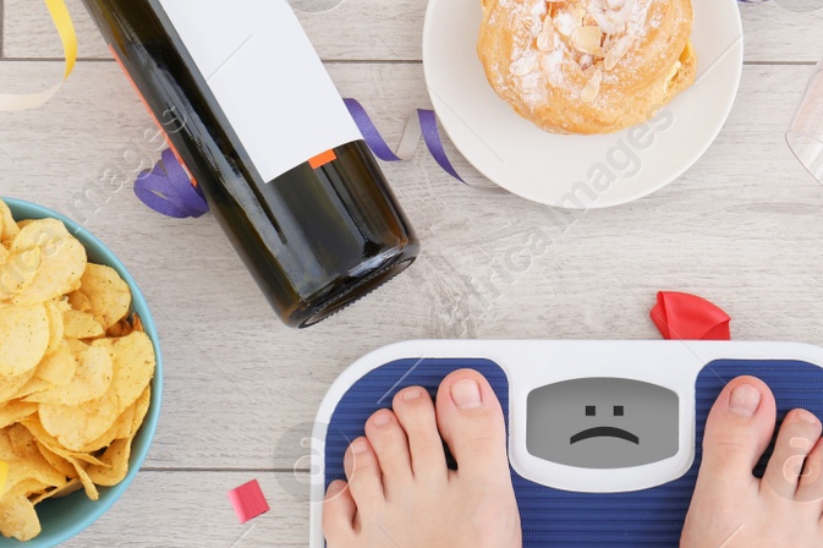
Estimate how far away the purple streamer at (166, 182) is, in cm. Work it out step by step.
Edges: (162, 151), (207, 212)
Actual span ≈ 5.3 cm
Span in pixels = √((207 − 162)² + (212 − 151)²) = 76 px
Focal length ≈ 1250 px
Depth = focal length × actual span ÷ span in pixels = 1250 × 5.3 ÷ 76 = 87.2 cm
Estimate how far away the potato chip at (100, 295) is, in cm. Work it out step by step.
Edges: (80, 278), (129, 311)
Actual span ≈ 3.8 cm
Span in pixels = √((129 − 80)² + (311 − 278)²) = 59 px
Depth = focal length × actual span ÷ span in pixels = 1250 × 3.8 ÷ 59 = 80.5 cm
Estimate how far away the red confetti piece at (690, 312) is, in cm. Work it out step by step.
Edges: (650, 315), (730, 317)
Actual span ≈ 5.8 cm
Span in pixels = √((730 − 650)² + (317 − 315)²) = 80 px
Depth = focal length × actual span ÷ span in pixels = 1250 × 5.8 ÷ 80 = 90.6 cm
